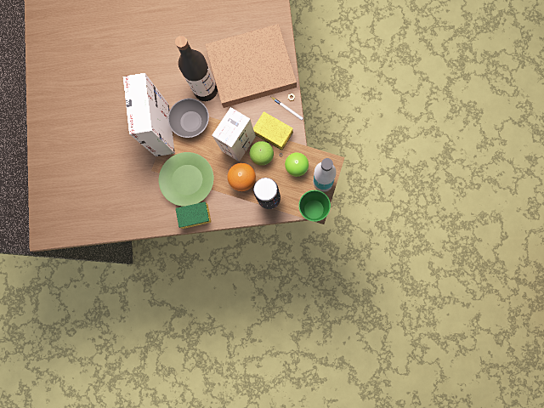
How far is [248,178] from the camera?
133.8 centimetres

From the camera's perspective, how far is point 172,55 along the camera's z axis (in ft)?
4.89

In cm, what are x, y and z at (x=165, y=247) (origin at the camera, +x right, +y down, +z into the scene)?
(-51.7, 21.2, 226.4)

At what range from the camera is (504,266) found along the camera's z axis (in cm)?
214.5

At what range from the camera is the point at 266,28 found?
1.44 metres

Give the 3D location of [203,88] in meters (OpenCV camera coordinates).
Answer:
(-0.201, -0.339, 1.369)

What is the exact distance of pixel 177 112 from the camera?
1440 millimetres

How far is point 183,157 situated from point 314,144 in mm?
1016

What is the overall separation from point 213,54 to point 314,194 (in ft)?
1.77

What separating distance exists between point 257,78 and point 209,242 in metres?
1.04

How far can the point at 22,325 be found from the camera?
2.25 metres

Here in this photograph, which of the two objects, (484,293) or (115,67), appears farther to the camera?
(484,293)

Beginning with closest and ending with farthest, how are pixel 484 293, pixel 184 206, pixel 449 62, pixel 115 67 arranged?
pixel 184 206, pixel 115 67, pixel 484 293, pixel 449 62

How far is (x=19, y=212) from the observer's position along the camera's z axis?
4.553 feet

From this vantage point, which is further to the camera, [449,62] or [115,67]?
[449,62]

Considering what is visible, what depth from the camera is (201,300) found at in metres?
2.21

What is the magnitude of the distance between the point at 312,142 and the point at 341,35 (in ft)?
1.96

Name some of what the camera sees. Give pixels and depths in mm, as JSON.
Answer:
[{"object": "box", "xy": [235, 134], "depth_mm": 1267}, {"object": "sponge", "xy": [193, 215], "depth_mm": 1365}, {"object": "bowl", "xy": [188, 117], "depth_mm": 1449}]
